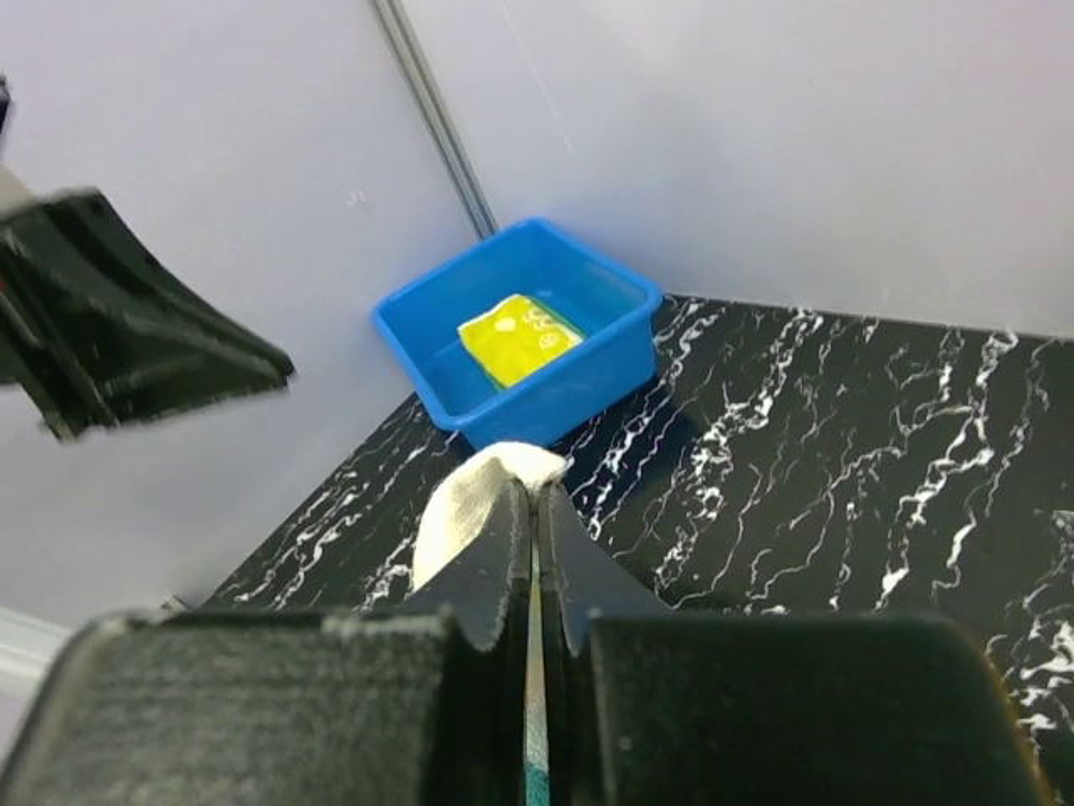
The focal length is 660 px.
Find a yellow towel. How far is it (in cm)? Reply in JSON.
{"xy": [512, 340], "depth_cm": 97.0}
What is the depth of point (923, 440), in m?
0.648
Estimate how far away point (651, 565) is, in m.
0.657
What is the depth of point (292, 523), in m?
0.908
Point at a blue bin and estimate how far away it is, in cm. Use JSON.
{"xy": [534, 261], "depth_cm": 106.2}
